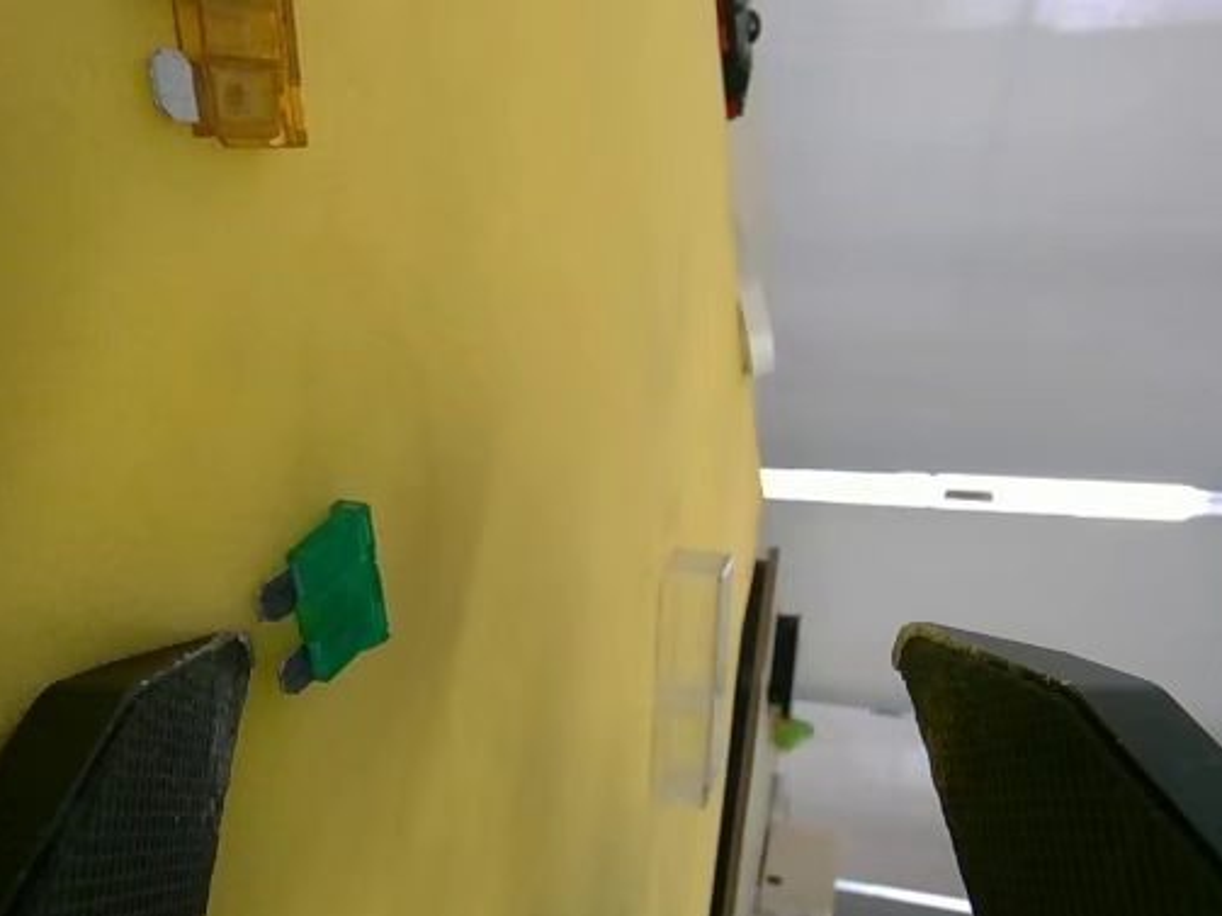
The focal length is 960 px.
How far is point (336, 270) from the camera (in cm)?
11.5
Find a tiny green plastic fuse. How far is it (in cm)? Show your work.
Position in the image: (338, 591)
Endpoints: (310, 530), (334, 679)
Apparent size = sqrt((334 - 310)^2 + (679 - 530)^2) = 151 px
Actual size ≈ 1.8 cm
Depth = focal length * actual size / apparent size = 960 * 1.8 / 151 = 11.4 cm
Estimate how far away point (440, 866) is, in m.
0.160
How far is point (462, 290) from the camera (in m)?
0.152
